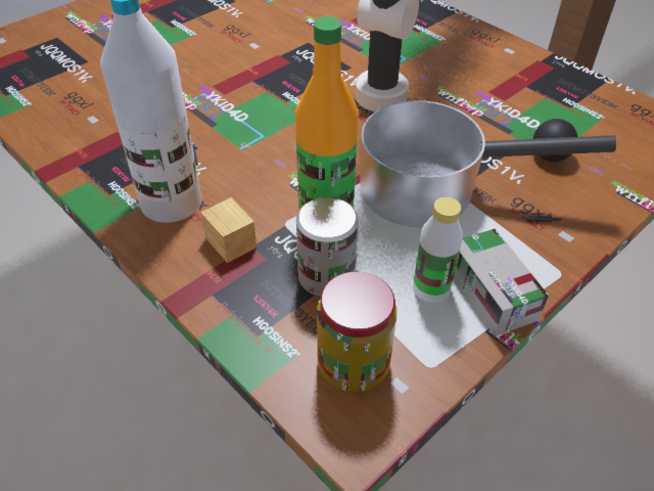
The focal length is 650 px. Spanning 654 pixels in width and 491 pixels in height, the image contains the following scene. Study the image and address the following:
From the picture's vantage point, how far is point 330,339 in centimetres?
67.0

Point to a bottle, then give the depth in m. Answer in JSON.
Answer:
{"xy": [326, 124], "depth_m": 0.749}

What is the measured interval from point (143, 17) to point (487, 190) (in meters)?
0.531

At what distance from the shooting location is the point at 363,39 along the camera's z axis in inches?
49.36

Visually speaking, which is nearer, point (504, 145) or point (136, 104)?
point (136, 104)

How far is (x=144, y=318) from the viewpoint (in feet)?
5.928

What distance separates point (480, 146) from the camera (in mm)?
885

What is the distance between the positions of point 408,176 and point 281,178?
0.725 ft

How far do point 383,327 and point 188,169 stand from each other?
374 mm

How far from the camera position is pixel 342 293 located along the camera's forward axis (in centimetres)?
67.7

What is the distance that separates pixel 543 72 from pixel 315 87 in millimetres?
616

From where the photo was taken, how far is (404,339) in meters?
0.781

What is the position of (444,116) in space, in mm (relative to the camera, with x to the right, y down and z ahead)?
(172, -190, 955)

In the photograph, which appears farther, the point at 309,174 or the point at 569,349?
the point at 569,349

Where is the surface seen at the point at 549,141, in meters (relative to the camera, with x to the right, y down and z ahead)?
(0.296, -0.138, 0.865)

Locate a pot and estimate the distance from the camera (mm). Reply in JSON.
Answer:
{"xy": [437, 151], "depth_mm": 1002}

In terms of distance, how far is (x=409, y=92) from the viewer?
113.3 cm

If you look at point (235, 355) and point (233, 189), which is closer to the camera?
point (235, 355)

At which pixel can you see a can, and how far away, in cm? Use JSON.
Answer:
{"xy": [325, 241], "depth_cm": 74.3}

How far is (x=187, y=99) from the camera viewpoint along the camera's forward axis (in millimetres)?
1114
